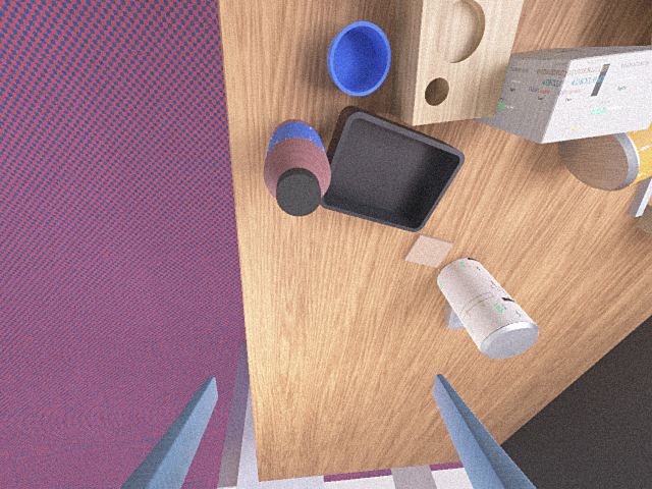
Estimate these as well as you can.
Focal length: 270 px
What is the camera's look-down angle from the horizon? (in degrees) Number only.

55

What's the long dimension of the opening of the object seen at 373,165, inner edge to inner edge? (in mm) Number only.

116

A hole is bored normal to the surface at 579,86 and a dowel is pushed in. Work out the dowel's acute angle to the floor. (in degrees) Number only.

90

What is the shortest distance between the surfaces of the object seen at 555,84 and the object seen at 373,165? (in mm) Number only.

27

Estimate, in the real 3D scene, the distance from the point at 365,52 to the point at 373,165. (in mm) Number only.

101

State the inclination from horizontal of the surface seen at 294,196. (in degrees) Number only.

0

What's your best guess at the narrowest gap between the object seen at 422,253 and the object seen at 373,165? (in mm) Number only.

33

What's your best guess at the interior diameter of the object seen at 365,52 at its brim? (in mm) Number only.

43

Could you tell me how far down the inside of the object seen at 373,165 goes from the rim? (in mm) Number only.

33

